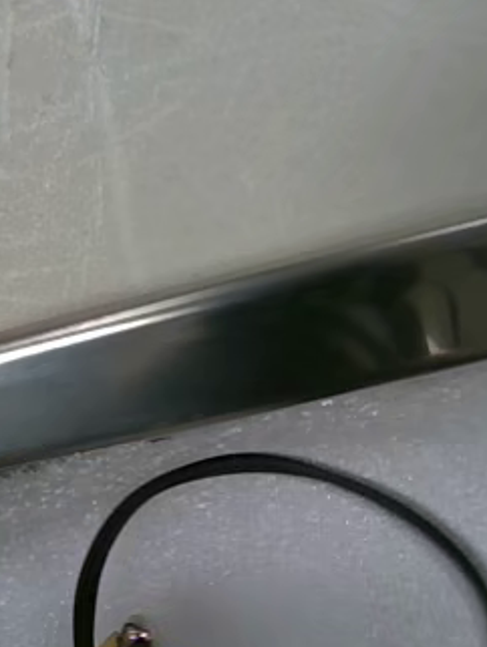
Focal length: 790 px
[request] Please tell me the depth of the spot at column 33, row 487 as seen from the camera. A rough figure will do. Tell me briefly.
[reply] It's 10 centimetres away.
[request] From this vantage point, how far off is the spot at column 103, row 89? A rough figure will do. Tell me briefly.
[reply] It's roughly 10 centimetres from the lens.
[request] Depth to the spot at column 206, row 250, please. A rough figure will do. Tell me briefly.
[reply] Depth: 10 centimetres.
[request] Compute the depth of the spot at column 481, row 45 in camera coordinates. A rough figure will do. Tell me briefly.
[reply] Looks like 9 centimetres.
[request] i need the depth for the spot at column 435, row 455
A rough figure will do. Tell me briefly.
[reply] I'd say 10 centimetres.
